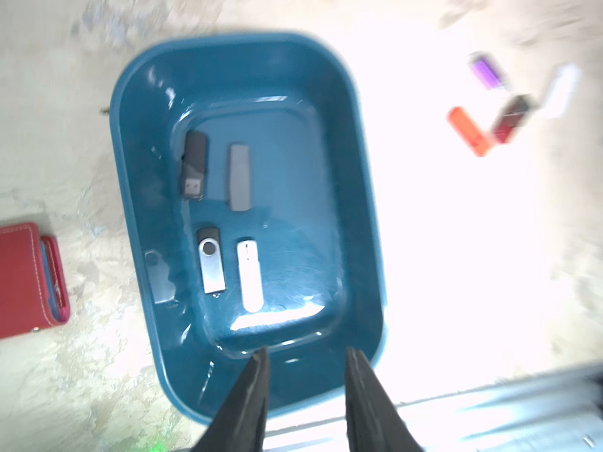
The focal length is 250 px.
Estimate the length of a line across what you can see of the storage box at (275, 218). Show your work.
True size ≈ 16.2 cm
Edges: (130, 242), (373, 202)
Apparent size = √((373 − 130)² + (242 − 202)²) = 246 px
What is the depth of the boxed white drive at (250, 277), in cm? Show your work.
True size ≈ 6.0 cm
Edges: (246, 240), (254, 311)
Apparent size = √((254 − 246)² + (311 − 240)²) = 71 px
Distance from the camera = focal length × true size ÷ apparent size = 250 × 6.0 ÷ 71 = 21.1 cm
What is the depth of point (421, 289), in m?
0.261
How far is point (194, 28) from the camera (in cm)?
21.9
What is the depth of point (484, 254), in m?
0.273
